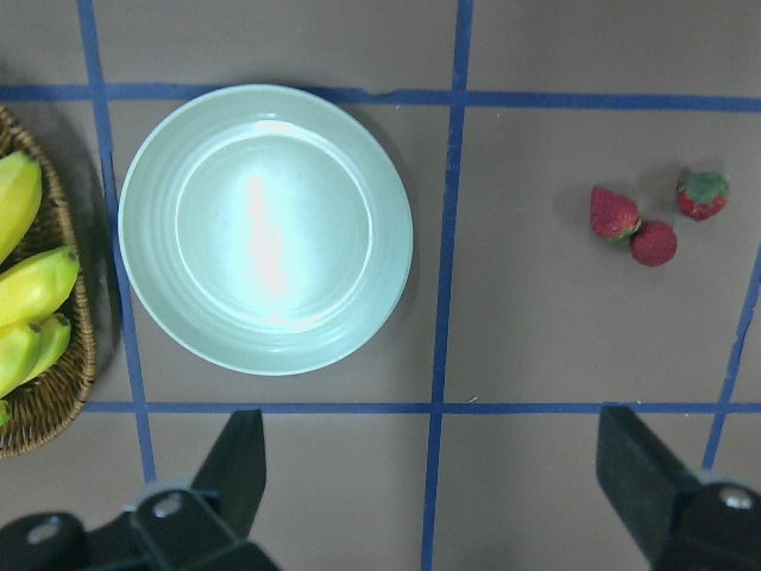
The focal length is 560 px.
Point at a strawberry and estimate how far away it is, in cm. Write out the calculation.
Pixel: (702, 190)
Opposite edges: (702, 173), (702, 219)
Span in pixels = 219 - 173 = 46 px
Actual span ≈ 3.1 cm
Distance = focal length * actual span / span in pixels = 560 * 3.1 / 46 = 37.7 cm
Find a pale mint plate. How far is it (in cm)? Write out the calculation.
Pixel: (265, 220)
Opposite edges: (119, 230), (412, 230)
Span in pixels = 412 - 119 = 293 px
Actual span ≈ 19.5 cm
Distance = focal length * actual span / span in pixels = 560 * 19.5 / 293 = 37.3 cm
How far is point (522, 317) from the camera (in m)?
0.429
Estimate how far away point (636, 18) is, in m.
0.357
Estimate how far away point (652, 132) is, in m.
0.383
